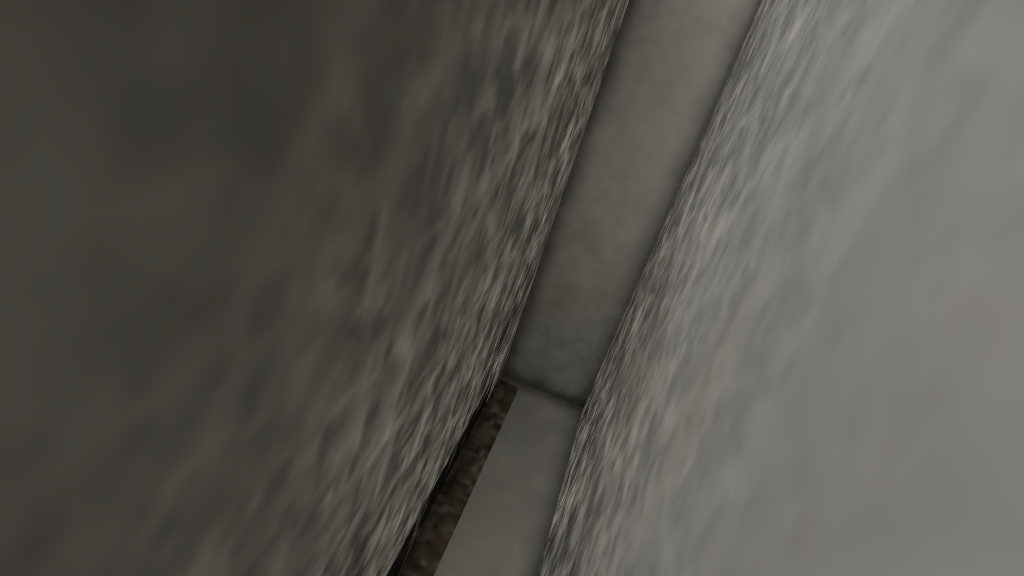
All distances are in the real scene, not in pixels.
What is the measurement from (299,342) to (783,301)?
0.239m

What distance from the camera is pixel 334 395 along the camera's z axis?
1.050 feet

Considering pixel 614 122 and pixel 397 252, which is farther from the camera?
pixel 614 122

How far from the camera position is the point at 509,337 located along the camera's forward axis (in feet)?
4.045

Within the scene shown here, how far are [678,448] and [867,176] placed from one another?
217 mm

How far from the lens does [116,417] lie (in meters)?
0.159

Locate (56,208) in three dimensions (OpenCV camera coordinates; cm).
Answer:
(-8.9, -1.5, 11.8)

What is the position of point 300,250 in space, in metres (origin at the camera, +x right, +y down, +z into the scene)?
(-0.077, -0.014, 0.222)

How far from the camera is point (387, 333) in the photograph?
372mm

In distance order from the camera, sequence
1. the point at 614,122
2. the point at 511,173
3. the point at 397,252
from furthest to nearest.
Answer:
the point at 614,122 > the point at 511,173 > the point at 397,252

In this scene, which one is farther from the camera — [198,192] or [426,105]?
[426,105]

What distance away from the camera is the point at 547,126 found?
67.4 centimetres

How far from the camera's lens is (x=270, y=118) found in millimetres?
174

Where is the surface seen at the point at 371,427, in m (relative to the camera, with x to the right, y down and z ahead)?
(-0.097, 0.097, 0.421)

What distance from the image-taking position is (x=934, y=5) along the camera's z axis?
0.270 metres

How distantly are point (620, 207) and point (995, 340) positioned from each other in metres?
1.023

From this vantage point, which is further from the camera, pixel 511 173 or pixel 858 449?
pixel 511 173

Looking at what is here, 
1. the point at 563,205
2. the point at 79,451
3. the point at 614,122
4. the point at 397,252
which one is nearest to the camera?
the point at 79,451

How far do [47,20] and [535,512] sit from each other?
3.518 ft

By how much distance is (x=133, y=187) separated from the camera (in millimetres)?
135

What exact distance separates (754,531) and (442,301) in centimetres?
30.2

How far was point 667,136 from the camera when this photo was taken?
1.081 meters

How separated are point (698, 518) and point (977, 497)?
0.194 meters
